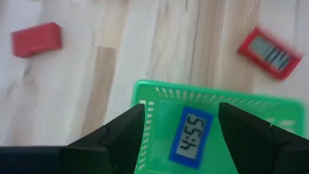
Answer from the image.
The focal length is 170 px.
### Does the red block located at (35,38) fit in 7 centimeters of space side to side? (Y/N)
Y.

### How long is the red block located at (35,38), as best you can tell?
6.9 centimeters.

### Tell me the distance from the viewpoint to the red block located at (35,38).
23.8 centimeters.

